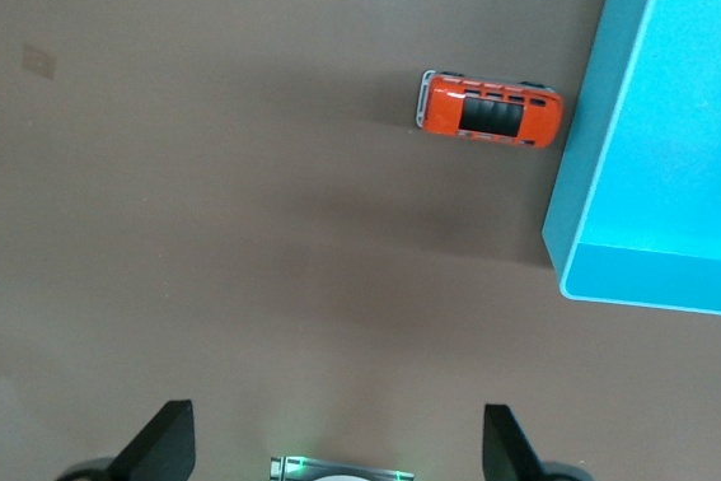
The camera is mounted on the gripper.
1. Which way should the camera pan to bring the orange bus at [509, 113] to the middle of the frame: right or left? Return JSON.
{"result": "right"}
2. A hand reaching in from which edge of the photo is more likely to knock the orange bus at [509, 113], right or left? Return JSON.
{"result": "right"}
